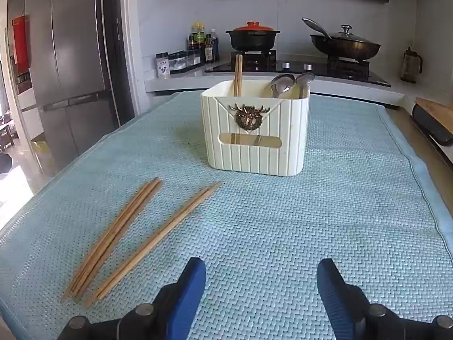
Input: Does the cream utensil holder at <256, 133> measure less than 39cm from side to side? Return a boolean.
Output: true
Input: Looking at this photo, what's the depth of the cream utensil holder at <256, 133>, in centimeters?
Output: roughly 34.4cm
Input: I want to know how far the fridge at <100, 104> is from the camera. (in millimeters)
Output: roughly 914mm
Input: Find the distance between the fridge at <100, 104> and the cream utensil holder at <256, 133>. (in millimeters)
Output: roughly 1007mm
